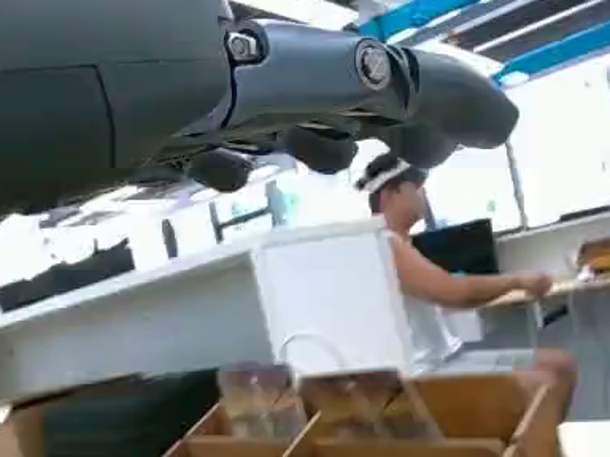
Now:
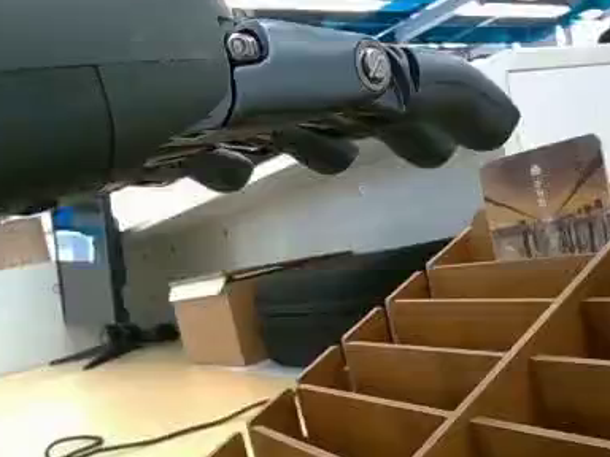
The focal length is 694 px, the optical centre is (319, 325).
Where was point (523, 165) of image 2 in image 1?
[247, 377]
